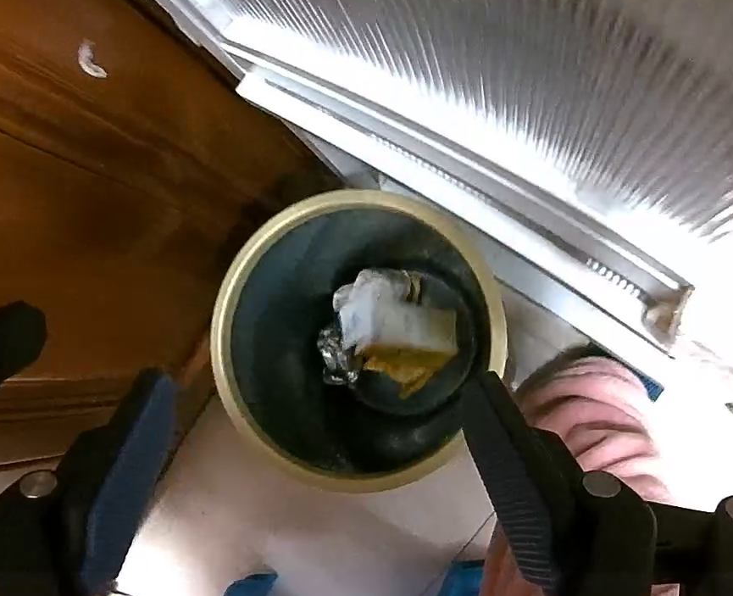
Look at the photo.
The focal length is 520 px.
the point at (64,279) z distance from camera: 32.9 cm
the point at (66,179) to the point at (270,22) straight line: 16.9 cm
depth to the point at (661,403): 48.9 cm
the point at (191,236) to the point at (300,572) dist: 49.5 cm
